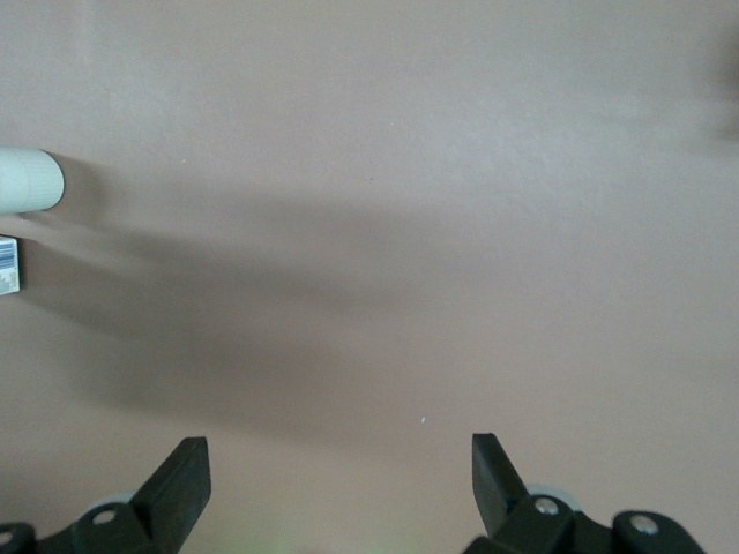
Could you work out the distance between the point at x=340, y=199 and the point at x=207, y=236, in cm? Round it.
about 18 centimetres
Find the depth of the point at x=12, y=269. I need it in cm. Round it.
about 58 centimetres
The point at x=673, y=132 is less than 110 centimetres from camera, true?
yes
